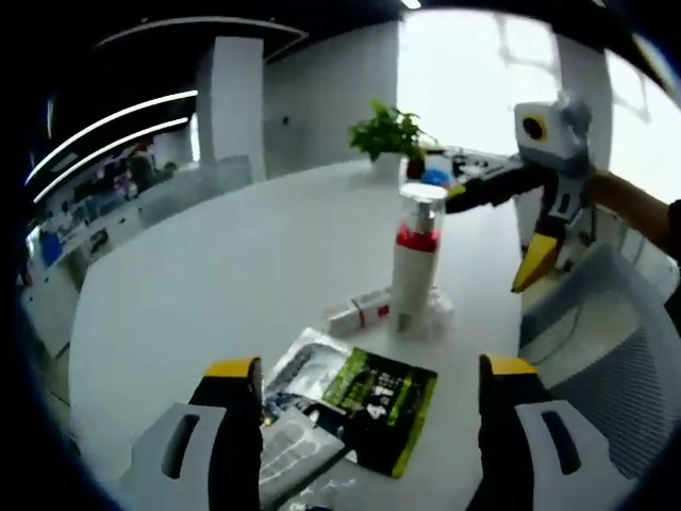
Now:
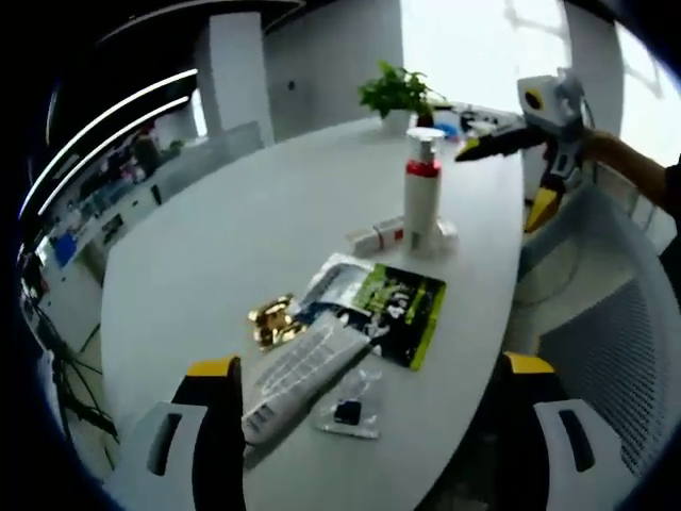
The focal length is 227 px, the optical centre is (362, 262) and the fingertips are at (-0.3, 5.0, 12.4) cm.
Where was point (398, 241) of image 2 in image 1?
[383, 317]
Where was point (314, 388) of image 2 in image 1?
[278, 492]
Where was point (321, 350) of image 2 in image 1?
[287, 455]
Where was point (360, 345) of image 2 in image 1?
[332, 450]
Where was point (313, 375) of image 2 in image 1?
[276, 479]
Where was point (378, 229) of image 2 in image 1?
[358, 304]
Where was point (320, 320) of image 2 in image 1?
[286, 415]
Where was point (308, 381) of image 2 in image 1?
[270, 485]
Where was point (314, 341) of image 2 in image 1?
[277, 442]
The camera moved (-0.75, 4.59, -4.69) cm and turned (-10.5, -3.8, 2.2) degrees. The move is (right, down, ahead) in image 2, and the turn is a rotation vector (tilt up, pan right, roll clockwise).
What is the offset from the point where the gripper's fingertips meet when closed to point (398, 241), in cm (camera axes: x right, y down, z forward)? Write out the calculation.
In image 1: (383, 317)
Lens distortion: small
Corrected for the turn = (383, 317) rotated by (10.5, 3.8, -2.2) degrees = (399, 274)
Disparity in y = 274 - 241 = 33 px
Pixels from centre = 274 - 262 = 12 px
Depth = (focal length * move down - pixels from centre * move ahead) / disparity = (227 * 4.59 - 12 * (-4.69)) / 33 = (1041.93 - (-56.28)) / 33 = 1098.21 / 33 = 33.3 cm
Right of the camera: about 5.4 cm
Down from the camera: about -3.2 cm
Offset = (right, down, depth) - fingertips = (5.4, -3.2, 33.3) - (-0.3, 5.0, 12.4) = (5.7, -8.2, 20.9) cm
If I closed now, would that point be between the fingertips? no
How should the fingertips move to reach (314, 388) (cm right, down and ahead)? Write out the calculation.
In image 1: (278, 492)
Lens distortion: too large to triangulate
Depth by eye: about 17.0 cm
Right of the camera: about -4.1 cm
Down from the camera: about 10.8 cm
Offset = (right, down, depth) - fingertips = (-4.1, 10.8, 17.0) - (-0.3, 5.0, 12.4) = (-3.8, 5.8, 4.6) cm
If I closed now, would that point be between the fingertips? no
